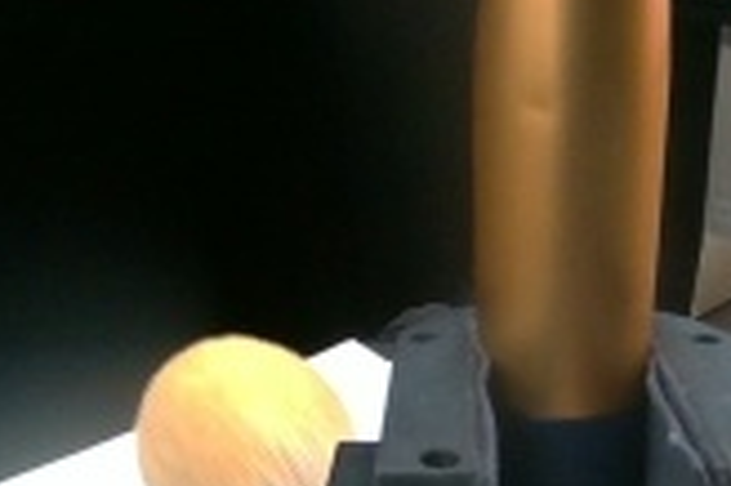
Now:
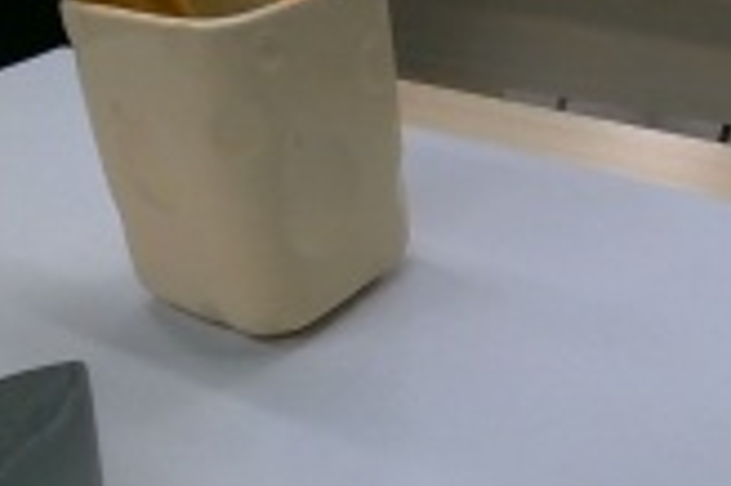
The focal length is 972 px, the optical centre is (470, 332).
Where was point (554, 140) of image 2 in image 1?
out of view
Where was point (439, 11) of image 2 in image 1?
out of view
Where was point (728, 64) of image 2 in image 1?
out of view
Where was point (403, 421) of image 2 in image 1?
out of view
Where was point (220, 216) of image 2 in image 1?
out of view
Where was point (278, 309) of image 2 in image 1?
out of view
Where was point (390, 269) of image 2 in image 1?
out of view
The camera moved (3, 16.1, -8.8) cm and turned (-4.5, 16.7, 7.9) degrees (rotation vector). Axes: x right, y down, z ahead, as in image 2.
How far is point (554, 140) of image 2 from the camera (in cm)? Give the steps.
Same point in image 1: out of view, so can't triangulate
Estimated depth ≈ 50.5 cm
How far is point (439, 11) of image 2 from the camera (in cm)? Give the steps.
Same point in image 1: out of view, so can't triangulate
Estimated depth ≈ 174.7 cm
